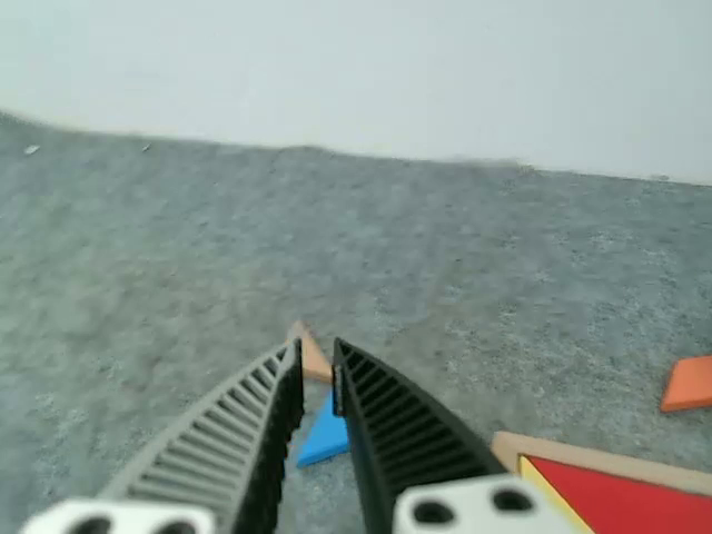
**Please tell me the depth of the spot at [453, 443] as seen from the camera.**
About 3 inches.

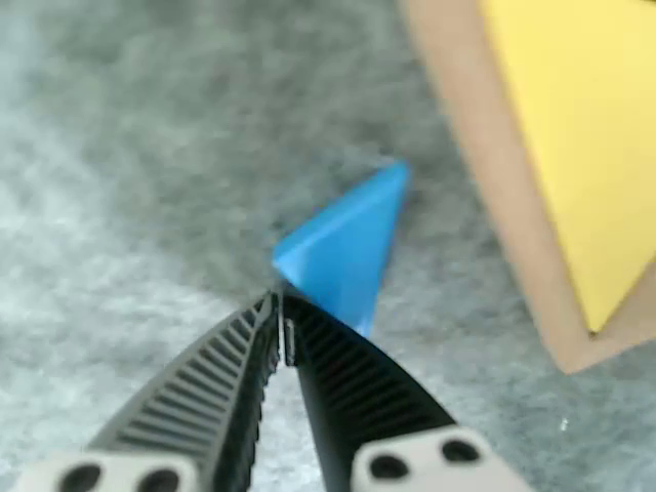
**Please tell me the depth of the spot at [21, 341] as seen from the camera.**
About 5 inches.

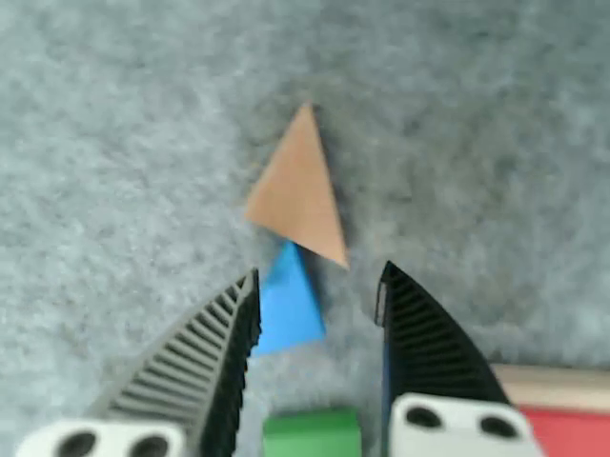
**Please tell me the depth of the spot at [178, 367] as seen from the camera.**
About 4 inches.

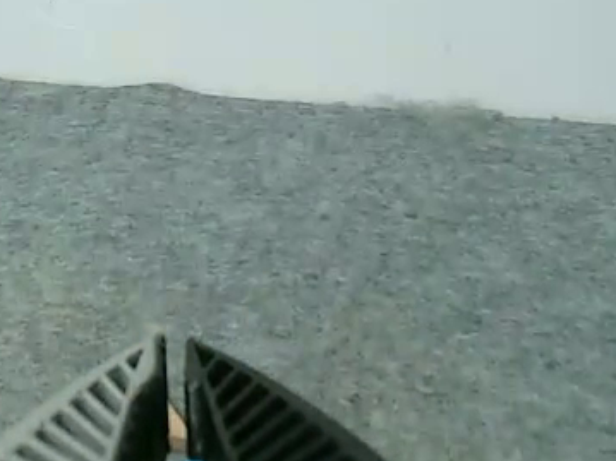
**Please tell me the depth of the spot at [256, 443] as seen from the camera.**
About 4 inches.

